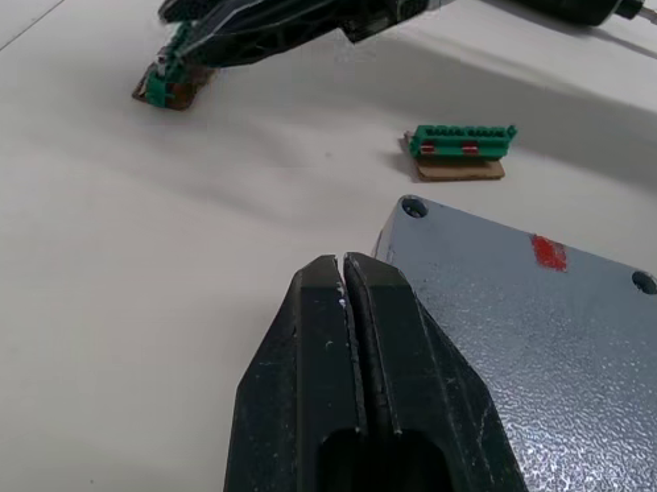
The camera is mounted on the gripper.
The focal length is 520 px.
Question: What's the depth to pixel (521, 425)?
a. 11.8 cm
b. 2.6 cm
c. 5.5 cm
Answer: a

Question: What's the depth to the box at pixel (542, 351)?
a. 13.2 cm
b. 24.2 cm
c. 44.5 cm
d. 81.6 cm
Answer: a

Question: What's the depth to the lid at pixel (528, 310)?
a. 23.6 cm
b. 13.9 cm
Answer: b

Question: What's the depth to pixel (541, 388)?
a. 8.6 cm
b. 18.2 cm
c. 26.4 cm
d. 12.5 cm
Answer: d

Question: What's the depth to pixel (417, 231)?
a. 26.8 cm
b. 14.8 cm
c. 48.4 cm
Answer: b

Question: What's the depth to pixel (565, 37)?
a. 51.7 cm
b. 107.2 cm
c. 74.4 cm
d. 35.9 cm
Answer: d

